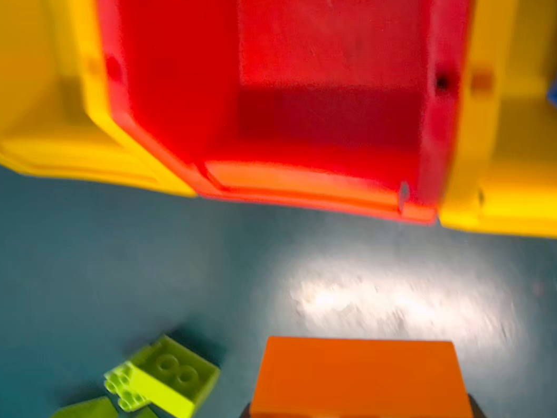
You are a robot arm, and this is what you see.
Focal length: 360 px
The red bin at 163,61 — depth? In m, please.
0.145 metres
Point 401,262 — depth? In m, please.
0.194 metres
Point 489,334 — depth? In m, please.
0.184 metres
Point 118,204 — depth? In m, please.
0.266 metres
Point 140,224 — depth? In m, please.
0.263 metres
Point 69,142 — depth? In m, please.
0.210 metres
